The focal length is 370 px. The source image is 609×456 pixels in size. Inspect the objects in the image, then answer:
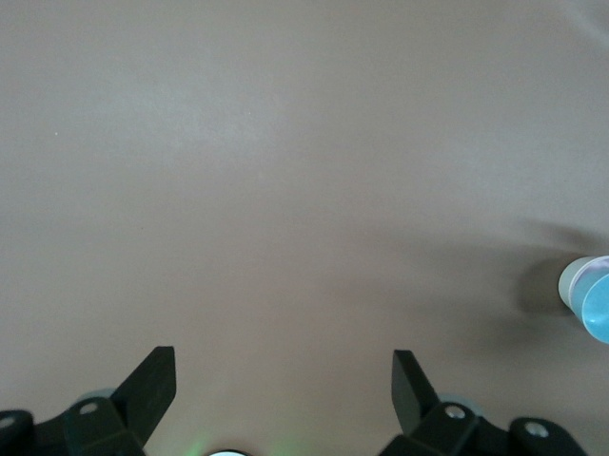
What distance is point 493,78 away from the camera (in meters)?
0.587

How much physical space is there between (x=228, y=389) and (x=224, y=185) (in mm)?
371

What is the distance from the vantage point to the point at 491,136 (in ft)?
1.973

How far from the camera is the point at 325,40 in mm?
582

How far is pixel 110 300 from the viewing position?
653mm

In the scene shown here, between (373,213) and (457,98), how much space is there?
0.229 m

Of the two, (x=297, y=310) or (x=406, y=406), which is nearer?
(x=406, y=406)

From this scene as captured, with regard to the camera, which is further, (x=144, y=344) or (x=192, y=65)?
(x=144, y=344)

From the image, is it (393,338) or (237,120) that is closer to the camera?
(237,120)

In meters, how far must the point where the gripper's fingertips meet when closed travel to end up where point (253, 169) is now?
0.487

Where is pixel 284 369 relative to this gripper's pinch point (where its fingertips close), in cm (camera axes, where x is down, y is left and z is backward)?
(18.6, 3.2, -50.3)

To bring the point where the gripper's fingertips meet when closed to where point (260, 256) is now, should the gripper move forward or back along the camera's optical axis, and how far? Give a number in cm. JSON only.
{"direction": "forward", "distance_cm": 47.3}

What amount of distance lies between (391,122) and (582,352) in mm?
533

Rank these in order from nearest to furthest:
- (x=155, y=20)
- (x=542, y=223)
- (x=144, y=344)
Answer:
(x=155, y=20), (x=542, y=223), (x=144, y=344)

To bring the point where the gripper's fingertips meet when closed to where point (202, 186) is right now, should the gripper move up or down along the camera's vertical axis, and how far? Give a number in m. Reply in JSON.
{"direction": "up", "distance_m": 0.139}

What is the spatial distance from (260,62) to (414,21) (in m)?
0.251

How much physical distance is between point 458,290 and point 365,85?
1.248 ft

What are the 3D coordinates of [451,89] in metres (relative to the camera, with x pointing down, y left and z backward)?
(-0.230, -0.232, -0.591)

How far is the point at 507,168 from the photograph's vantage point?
0.609 metres

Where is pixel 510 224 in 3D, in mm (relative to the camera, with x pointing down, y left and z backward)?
(-13, -345, -624)

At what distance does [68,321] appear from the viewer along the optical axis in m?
0.659

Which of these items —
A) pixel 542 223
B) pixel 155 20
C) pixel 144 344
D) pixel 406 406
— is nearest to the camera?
pixel 406 406

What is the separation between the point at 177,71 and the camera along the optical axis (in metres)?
0.592

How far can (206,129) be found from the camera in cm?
60.6

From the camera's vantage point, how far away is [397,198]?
0.620 metres

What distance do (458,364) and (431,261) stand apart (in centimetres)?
19.6

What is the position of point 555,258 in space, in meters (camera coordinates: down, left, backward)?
(0.046, -0.428, -0.631)
